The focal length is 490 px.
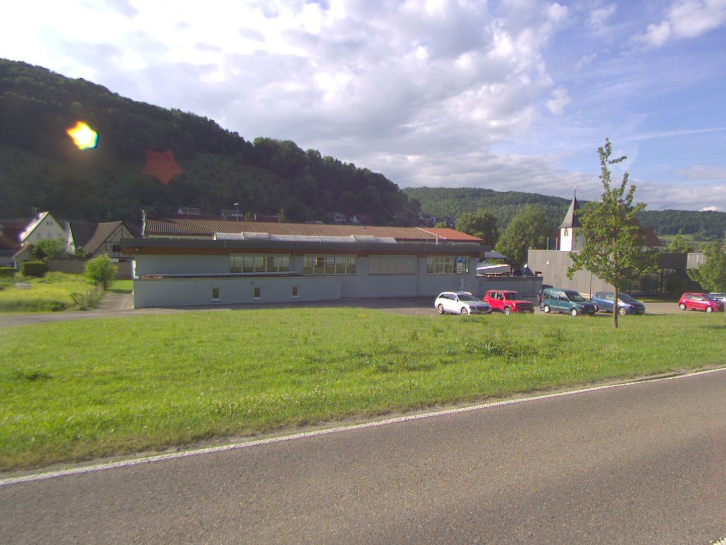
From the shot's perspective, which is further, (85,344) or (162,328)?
(162,328)

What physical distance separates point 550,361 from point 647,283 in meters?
55.4

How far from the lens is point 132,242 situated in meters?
37.2

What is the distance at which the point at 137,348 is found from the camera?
12686 mm

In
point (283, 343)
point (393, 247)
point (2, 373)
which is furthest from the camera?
point (393, 247)

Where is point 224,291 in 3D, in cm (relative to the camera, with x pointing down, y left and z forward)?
(141, 1052, 3749)

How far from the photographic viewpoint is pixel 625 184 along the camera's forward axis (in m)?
19.1

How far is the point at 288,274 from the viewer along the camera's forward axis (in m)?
39.8

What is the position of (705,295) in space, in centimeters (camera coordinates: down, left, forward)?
(188, -2837, 3949)

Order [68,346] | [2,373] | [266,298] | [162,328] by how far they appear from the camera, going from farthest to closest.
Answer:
[266,298] > [162,328] > [68,346] > [2,373]

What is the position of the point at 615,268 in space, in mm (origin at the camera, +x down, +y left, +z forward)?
(-180, -10209, 19439)

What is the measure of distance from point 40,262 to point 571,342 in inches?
2940

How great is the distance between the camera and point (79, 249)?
79779 millimetres

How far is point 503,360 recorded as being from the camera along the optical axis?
1002 cm

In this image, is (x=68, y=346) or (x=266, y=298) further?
(x=266, y=298)

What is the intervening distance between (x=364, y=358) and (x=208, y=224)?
50.8m

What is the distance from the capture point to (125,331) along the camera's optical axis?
55.6 feet

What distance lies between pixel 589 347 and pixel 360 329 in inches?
303

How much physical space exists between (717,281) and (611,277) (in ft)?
34.1

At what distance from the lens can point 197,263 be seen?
38.9m

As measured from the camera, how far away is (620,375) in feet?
24.1

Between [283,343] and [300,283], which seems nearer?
[283,343]

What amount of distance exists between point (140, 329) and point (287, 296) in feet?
74.1
